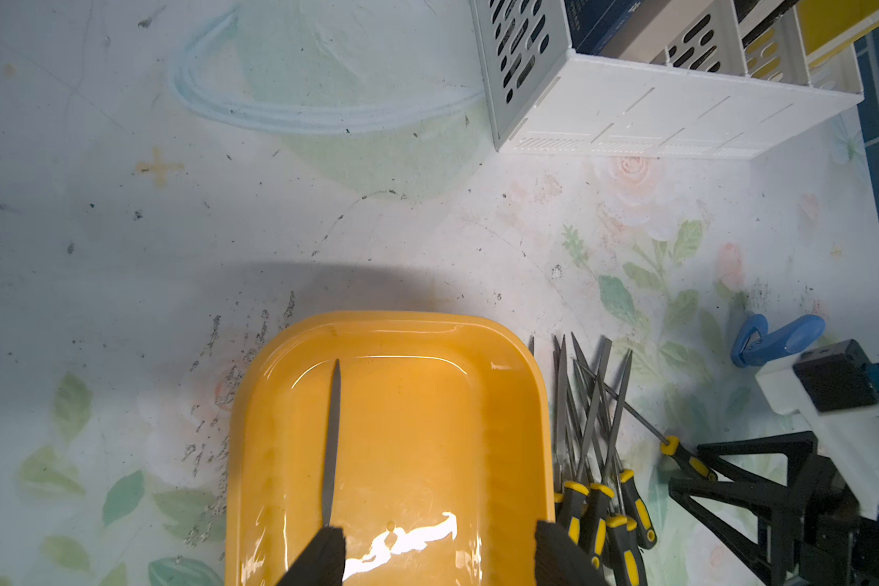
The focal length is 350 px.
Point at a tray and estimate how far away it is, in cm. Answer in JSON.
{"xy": [444, 495], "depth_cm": 24.5}
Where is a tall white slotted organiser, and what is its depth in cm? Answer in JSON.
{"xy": [720, 100], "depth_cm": 27.2}
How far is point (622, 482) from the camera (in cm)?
28.8
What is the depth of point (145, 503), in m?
0.20
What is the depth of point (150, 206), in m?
0.21
